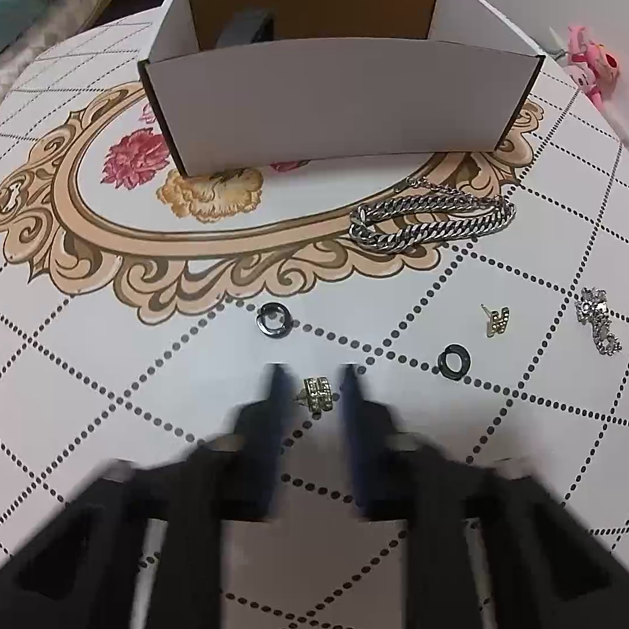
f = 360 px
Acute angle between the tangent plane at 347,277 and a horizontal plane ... 0 degrees
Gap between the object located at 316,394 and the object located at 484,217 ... 5.8 centimeters
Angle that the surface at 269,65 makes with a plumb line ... 1 degree
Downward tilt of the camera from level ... 72 degrees
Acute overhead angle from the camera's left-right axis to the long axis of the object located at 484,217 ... 14 degrees
